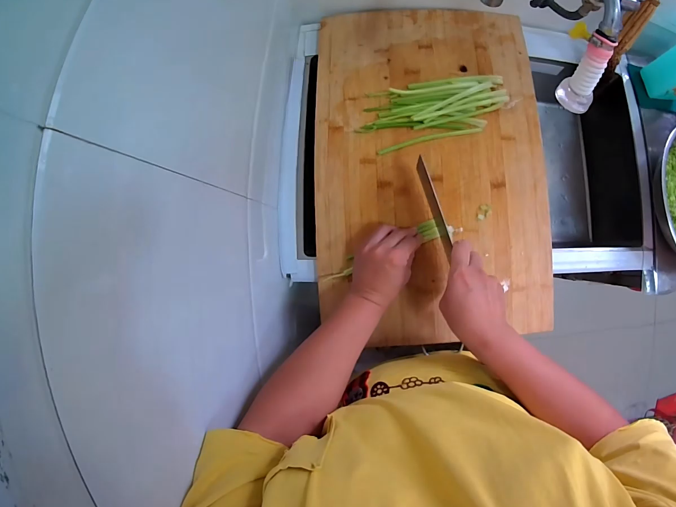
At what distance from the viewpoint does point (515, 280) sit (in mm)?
465

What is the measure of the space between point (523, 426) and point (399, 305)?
0.29 meters

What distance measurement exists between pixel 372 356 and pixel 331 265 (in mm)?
192

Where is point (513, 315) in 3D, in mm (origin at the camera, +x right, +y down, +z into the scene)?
(262, 96, 468)

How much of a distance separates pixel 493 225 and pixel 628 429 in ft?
1.12

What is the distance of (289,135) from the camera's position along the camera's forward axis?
54.1 cm

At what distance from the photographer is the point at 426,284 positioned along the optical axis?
19.27 inches

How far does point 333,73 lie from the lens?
514 millimetres

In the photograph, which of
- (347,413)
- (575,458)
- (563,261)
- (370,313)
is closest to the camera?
(575,458)

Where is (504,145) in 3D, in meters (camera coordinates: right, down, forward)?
(0.247, -0.169, 0.468)

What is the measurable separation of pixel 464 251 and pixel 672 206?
1.524 feet

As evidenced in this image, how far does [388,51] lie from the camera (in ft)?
1.64

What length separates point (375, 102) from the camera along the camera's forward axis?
1.647 feet

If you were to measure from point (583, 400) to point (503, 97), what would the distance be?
446 mm

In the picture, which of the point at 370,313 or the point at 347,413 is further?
the point at 370,313

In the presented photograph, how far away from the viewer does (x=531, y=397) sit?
0.30 metres

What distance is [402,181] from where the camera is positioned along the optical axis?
496 mm

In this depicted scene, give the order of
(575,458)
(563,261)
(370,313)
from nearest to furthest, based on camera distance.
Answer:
(575,458) < (370,313) < (563,261)

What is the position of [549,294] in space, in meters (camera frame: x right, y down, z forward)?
(0.322, 0.064, 0.457)

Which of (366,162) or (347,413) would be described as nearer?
(347,413)

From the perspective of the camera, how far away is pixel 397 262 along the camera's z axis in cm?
41.1

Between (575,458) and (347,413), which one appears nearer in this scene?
(575,458)

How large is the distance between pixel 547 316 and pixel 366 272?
0.965 feet
